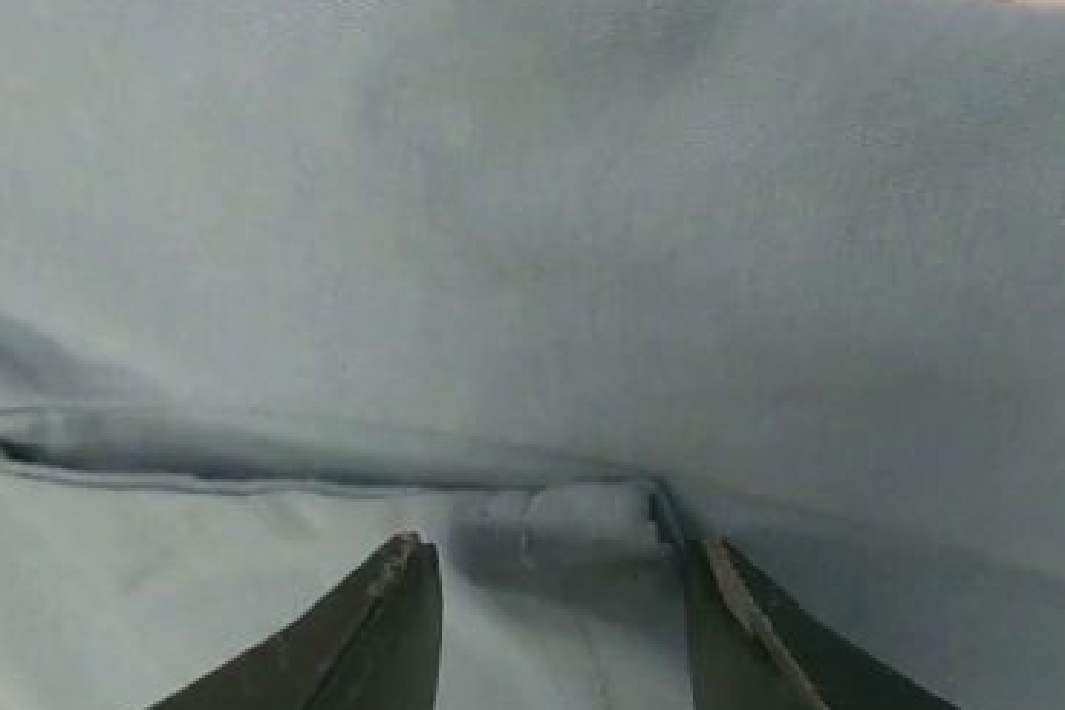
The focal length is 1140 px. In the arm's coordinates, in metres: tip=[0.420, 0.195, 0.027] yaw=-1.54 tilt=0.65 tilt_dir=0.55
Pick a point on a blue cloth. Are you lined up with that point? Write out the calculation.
Blue cloth: at (125, 163)
Going straight down, the gripper lands at: (563, 549)
Error right in the picture ≈ -0.070 m
Error up in the picture ≈ 0.048 m
Picture right, in the arm's axes = (cos(yaw), sin(yaw)) = (cos(-1.54), sin(-1.54)) = (0.031, -1.000)
Picture up, in the arm's axes = (-sin(yaw), cos(yaw)) = (1.000, 0.031)
Move = error right * picture right + error up * picture up = -0.070 * (0.031, -1.000) + 0.048 * (1.000, 0.031) = (0.046, 0.071) m
Goal = tip + move = (0.420, 0.195) + (0.046, 0.071) = (0.466, 0.266) m
Distance to move = sqrt(0.046^2 + 0.071^2) = 0.085 m
Lined up (within 0.02 m)? 0.085 >= 0.02, so no
